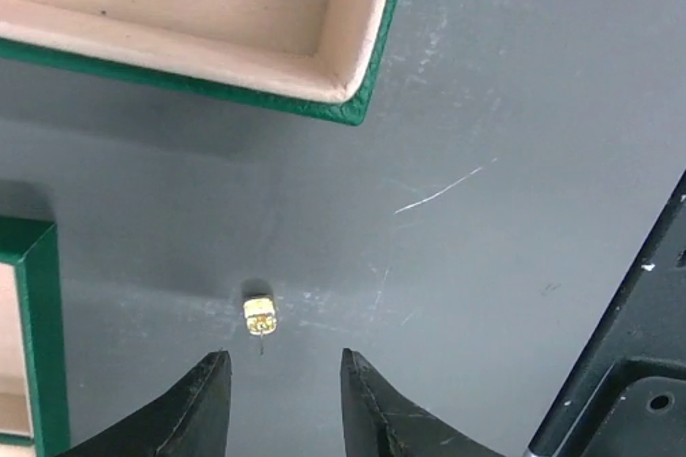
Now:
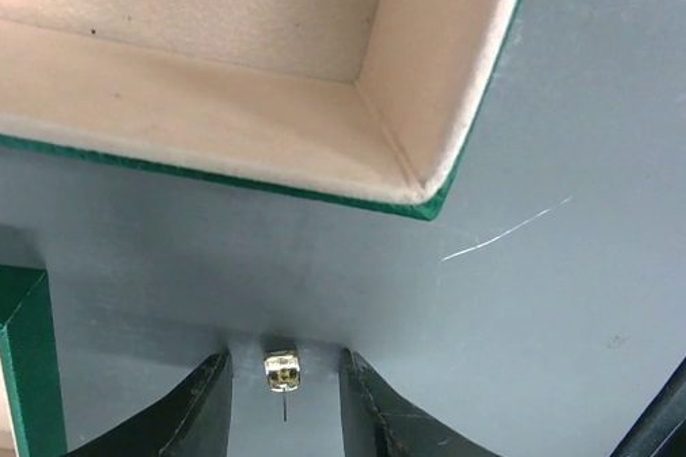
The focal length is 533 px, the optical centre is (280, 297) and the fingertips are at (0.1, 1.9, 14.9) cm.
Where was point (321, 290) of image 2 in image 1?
[292, 240]
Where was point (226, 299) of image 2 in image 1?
[210, 249]
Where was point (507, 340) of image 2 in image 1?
[455, 289]
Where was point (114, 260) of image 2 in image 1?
[115, 213]
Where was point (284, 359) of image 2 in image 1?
[261, 303]
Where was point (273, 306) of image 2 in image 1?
[252, 256]
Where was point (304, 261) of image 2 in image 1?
[276, 212]
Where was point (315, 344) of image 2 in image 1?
[288, 292]
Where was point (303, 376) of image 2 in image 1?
[278, 322]
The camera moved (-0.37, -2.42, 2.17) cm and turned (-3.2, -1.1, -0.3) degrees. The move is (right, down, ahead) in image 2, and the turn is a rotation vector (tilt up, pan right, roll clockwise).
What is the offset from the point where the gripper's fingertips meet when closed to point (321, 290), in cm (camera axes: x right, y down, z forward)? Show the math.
In image 1: (292, 240)
Lens distortion: small
With the camera's turn undone = (292, 240) rotated by (3.2, 1.1, 0.3) degrees = (303, 210)
Disparity in y = 210 - 290 = -80 px
Pixels from centre = 210 - 297 = -87 px
Depth = (focal length * move down - pixels from centre * move ahead) / disparity = (533 * (-2.42) - (-87) * 2.17) / (-80) = (-1289.86 - (-188.79)) / (-80) = -1101.07 / (-80) = 13.8 cm
Right of the camera = (x - centre x) * depth / focal length = (321 - 280) * 13.8 / 533 = 1.1 cm
Down from the camera = (y - centre y) * depth / focal length = (290 - 297) * 13.8 / 533 = -0.2 cm
Offset = (right, down, depth) - fingertips = (1.1, -0.2, 13.8) - (0.1, 1.9, 14.9) = (1.0, -2.1, -1.1) cm
Between the fingers? no
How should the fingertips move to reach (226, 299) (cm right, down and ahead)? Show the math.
In image 1: (210, 249)
Lens distortion: small
With the camera's turn undone = (210, 249) rotated by (3.2, 1.1, 0.3) degrees = (220, 219)
Disparity in y = 219 - 299 = -80 px
Pixels from centre = 219 - 297 = -78 px
Depth = (focal length * move down - pixels from centre * move ahead) / disparity = (533 * (-2.42) - (-78) * 2.17) / (-80) = (-1289.86 - (-169.26)) / (-80) = -1120.6 / (-80) = 14.0 cm
Right of the camera = (x - centre x) * depth / focal length = (226 - 280) * 14.0 / 533 = -1.4 cm
Down from the camera = (y - centre y) * depth / focal length = (299 - 297) * 14.0 / 533 = 0.1 cm
Offset = (right, down, depth) - fingertips = (-1.4, 0.1, 14.0) - (0.1, 1.9, 14.9) = (-1.5, -1.8, -0.9) cm
Between the fingers? no
